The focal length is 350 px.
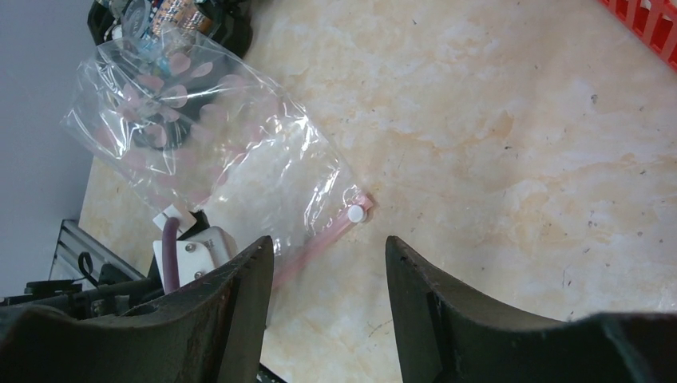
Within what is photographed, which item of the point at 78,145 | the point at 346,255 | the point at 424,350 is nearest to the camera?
the point at 424,350

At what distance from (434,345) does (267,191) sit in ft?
1.06

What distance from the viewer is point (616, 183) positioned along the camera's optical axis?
0.711 ft

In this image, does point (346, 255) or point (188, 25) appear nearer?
point (346, 255)

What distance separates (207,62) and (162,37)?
0.07m

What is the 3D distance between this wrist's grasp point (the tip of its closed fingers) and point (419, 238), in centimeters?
15.3

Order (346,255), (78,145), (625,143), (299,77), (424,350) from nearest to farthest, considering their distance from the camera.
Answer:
(424,350) < (625,143) < (346,255) < (299,77) < (78,145)

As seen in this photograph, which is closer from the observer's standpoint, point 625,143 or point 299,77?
point 625,143

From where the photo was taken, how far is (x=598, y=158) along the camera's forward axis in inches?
8.80

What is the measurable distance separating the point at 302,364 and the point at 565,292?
0.24m

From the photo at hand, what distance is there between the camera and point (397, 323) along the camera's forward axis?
124mm

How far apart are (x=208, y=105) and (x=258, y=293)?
35.7 centimetres

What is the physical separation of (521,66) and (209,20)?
326mm

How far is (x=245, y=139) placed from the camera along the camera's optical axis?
16.20 inches

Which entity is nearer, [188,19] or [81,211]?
[188,19]

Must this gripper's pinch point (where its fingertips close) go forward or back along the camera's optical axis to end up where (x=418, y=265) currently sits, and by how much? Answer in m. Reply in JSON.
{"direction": "back", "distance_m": 0.042}

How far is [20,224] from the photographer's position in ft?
2.04

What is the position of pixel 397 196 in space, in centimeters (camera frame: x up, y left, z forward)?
(-0.2, -5.0, 29.8)

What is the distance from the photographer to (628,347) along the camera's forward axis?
0.104 feet

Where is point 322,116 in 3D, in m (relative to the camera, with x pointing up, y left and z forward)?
(0.078, 0.016, 0.351)

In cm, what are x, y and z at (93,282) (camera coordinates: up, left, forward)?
(-14.9, 41.1, 57.0)

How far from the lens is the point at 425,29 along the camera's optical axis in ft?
0.98

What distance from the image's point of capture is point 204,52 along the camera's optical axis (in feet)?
1.29

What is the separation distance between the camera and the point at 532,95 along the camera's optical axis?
0.25m

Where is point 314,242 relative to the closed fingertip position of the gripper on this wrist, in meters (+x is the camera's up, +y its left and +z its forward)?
(-0.028, 0.020, 0.192)

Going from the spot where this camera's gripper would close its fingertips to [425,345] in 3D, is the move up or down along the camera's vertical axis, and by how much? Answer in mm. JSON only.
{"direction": "down", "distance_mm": 17}

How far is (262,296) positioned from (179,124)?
1.202ft
